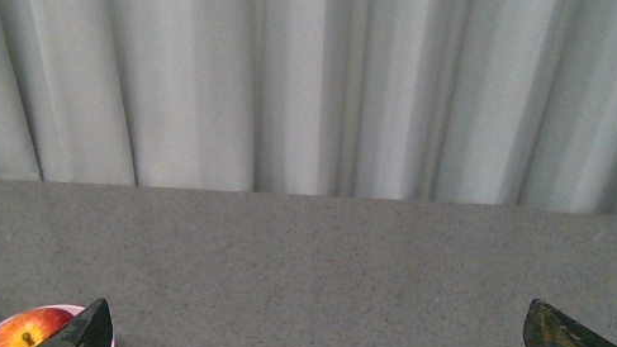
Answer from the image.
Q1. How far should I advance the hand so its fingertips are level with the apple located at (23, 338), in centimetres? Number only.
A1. 20.3

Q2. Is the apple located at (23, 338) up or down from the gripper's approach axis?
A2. down

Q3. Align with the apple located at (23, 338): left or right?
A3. left

